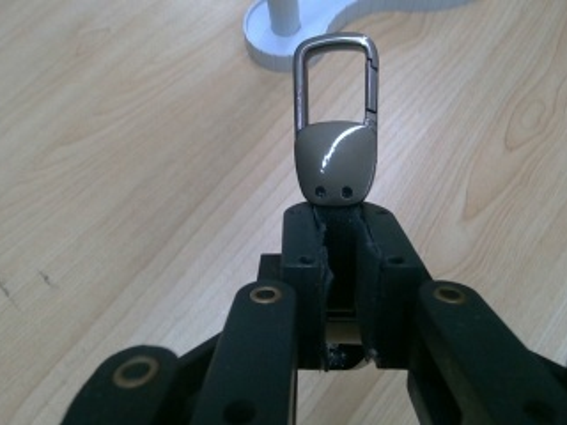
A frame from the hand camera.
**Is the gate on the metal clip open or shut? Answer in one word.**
Shut

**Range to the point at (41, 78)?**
about 0.278 metres

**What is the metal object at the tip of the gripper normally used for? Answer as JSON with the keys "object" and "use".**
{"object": "carabiner clip", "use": "clipping keys or other items onto a loop, bag or belt"}

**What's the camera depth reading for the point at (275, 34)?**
about 0.257 metres

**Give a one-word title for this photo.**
Grip

